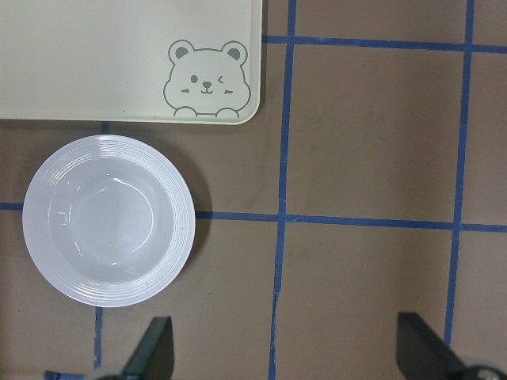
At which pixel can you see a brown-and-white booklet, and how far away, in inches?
no brown-and-white booklet in view

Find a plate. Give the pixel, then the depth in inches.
(35,222), 18.7 inches

